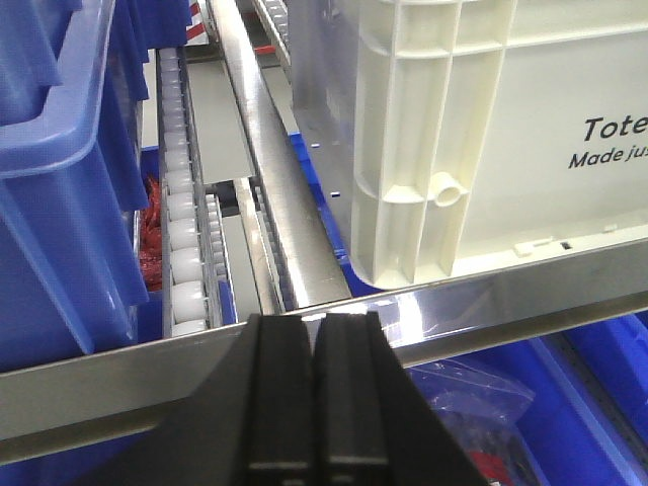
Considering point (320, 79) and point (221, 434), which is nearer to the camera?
point (221, 434)

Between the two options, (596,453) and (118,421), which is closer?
(118,421)

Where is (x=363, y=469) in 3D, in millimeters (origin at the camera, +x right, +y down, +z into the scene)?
(7, 34, 69)

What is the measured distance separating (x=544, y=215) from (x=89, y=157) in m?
0.276

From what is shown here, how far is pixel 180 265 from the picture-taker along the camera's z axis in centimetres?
37.5

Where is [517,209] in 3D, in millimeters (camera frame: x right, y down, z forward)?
(132, -8, 320)

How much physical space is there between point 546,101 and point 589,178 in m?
0.079

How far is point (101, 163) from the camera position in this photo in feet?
0.816

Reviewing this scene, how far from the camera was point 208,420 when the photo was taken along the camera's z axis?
0.075 meters

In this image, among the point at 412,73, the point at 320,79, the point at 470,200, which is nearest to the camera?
the point at 412,73

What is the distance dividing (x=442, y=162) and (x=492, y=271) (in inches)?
3.63

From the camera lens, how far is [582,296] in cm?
36.4

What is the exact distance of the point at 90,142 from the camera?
0.688ft

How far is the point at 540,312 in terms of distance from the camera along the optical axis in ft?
1.188

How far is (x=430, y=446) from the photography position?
71mm

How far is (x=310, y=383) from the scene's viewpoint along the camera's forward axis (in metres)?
0.089

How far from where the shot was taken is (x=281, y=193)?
15.89 inches

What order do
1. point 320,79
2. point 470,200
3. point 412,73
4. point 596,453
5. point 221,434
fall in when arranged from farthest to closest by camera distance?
point 596,453 → point 320,79 → point 470,200 → point 412,73 → point 221,434

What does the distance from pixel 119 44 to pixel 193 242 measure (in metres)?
0.223

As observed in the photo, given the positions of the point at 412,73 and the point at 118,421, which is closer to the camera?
the point at 412,73

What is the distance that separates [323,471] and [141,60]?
57.1cm

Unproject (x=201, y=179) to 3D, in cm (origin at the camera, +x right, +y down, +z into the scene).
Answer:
(-10.8, -4.2, 49.2)

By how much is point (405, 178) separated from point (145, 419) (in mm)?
230
